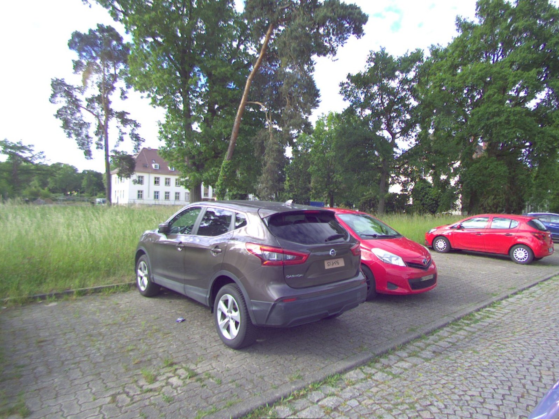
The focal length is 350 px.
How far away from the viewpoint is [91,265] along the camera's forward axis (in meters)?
6.66

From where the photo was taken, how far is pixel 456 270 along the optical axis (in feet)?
28.8

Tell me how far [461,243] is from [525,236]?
196 centimetres

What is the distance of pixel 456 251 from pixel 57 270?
40.0ft

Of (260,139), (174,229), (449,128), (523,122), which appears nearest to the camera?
(174,229)

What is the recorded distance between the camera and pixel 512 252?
35.2ft

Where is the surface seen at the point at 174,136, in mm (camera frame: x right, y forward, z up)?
(-9502, 31858, 6448)

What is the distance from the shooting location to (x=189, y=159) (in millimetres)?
30458

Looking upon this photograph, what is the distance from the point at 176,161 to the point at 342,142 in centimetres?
1765

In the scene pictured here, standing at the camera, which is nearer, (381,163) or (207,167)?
(207,167)

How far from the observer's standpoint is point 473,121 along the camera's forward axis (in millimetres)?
37403

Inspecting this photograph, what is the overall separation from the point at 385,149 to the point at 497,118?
42.5 ft

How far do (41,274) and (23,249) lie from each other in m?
0.65

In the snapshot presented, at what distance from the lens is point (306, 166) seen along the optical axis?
57433 mm

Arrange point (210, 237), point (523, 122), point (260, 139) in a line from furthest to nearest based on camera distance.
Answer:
point (523, 122) > point (260, 139) > point (210, 237)

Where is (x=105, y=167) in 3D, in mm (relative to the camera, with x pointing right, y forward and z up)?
(-20117, 40871, 4654)

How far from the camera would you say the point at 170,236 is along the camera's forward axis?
5213 millimetres

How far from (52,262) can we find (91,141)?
136 feet

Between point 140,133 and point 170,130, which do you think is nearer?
point 170,130

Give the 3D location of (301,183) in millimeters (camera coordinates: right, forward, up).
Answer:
(3806, 58415, 4296)

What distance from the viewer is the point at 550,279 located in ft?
26.6

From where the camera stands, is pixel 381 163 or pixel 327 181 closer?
pixel 381 163

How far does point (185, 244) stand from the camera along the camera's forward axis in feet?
15.3
